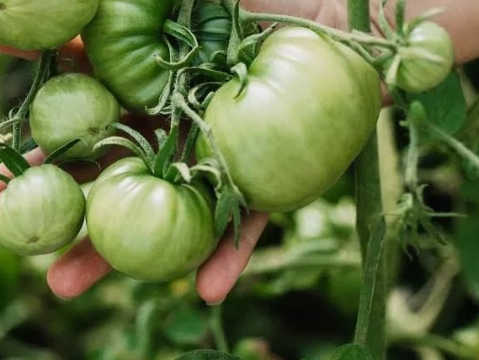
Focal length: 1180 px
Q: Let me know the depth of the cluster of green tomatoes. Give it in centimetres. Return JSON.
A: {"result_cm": 50.0}
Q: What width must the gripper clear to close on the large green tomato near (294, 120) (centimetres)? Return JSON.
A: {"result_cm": 7.2}
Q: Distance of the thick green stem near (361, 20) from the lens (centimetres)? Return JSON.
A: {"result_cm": 52.0}
